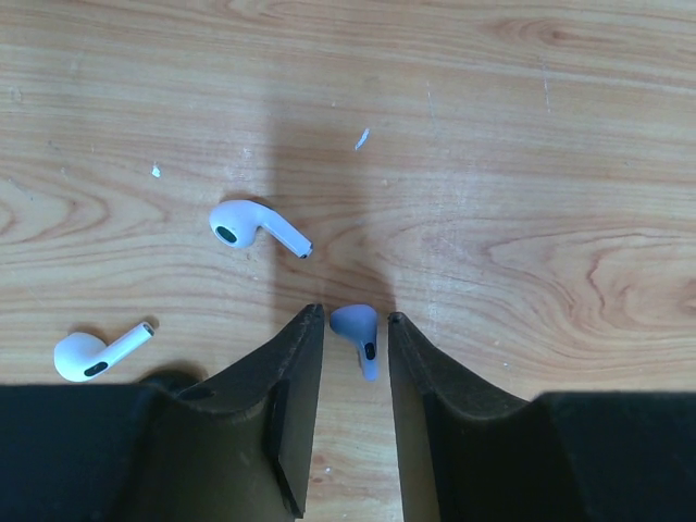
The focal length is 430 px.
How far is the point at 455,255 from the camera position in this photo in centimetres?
14.6

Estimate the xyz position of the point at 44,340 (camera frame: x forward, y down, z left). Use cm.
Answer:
(14.8, 2.7, 11.0)

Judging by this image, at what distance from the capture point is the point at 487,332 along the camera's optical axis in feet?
0.520

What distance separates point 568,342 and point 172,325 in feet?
0.483

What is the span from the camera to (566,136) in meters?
0.134

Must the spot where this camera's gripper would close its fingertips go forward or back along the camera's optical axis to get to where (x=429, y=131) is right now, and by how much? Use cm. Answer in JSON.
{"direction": "back", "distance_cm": 1.8}

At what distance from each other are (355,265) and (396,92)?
5.6 cm

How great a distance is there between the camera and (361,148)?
0.432ft

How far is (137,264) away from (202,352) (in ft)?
0.127

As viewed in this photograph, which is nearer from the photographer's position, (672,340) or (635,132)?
(635,132)

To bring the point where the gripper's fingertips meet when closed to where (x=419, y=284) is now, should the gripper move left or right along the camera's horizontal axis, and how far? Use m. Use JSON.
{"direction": "right", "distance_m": 0.023}

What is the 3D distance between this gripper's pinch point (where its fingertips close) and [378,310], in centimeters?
1.0

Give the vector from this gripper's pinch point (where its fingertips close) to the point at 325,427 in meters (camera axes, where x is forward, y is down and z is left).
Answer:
(0.021, 0.047, 0.011)

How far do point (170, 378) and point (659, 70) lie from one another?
0.190 m

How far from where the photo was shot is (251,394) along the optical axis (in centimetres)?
7.4

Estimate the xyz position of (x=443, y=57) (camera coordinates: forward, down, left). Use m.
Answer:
(0.124, -0.061, -0.026)

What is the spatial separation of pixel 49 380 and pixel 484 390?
15.7 cm

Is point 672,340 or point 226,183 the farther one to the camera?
point 672,340

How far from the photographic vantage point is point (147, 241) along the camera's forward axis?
138 millimetres

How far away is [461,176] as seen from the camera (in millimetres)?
137

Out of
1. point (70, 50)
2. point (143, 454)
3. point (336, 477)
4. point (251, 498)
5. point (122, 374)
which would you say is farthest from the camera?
point (336, 477)

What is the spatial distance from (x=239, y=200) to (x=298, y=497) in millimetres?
86

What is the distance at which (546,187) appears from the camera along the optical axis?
14.0cm

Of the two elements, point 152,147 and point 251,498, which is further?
point 152,147

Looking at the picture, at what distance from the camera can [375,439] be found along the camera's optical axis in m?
0.174

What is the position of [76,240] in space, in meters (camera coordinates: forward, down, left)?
(0.136, -0.008, 0.090)

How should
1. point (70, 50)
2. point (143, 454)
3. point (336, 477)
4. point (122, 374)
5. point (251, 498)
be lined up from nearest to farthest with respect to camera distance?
point (143, 454) → point (251, 498) → point (70, 50) → point (122, 374) → point (336, 477)
